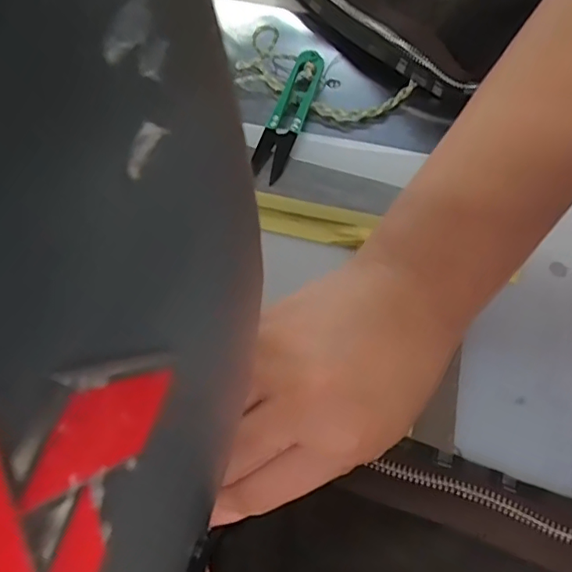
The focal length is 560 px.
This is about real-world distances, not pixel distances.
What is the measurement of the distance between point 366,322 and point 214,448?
7.4 centimetres

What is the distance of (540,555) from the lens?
224 millimetres

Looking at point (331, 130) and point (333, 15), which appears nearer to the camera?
point (331, 130)

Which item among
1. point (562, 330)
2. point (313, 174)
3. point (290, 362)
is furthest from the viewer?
point (313, 174)

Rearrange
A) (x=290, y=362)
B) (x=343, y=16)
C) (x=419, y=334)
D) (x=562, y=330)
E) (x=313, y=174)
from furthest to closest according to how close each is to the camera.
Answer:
(x=343, y=16) → (x=313, y=174) → (x=562, y=330) → (x=419, y=334) → (x=290, y=362)

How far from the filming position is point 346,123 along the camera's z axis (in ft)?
1.184

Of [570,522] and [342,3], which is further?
[342,3]

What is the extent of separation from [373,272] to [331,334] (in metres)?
0.038

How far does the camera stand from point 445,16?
0.349m

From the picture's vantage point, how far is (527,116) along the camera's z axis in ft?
0.763

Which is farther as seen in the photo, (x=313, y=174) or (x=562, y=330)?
(x=313, y=174)

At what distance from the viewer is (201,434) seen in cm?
20.3

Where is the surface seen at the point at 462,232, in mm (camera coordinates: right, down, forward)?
(72, -22, 228)

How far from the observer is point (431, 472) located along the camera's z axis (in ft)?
0.792

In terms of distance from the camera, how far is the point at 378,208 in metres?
0.327

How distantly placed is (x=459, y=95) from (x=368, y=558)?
0.280 meters

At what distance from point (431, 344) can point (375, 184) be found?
0.139m

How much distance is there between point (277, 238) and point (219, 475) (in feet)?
0.480

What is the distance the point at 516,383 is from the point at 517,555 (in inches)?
3.19

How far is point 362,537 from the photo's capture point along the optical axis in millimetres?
230

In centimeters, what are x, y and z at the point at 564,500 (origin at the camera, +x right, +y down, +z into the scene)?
(12.0, 9.2, 24.0)

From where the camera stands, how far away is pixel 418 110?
15.30 inches

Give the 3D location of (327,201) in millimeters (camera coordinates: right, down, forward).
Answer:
(24, -50, 325)
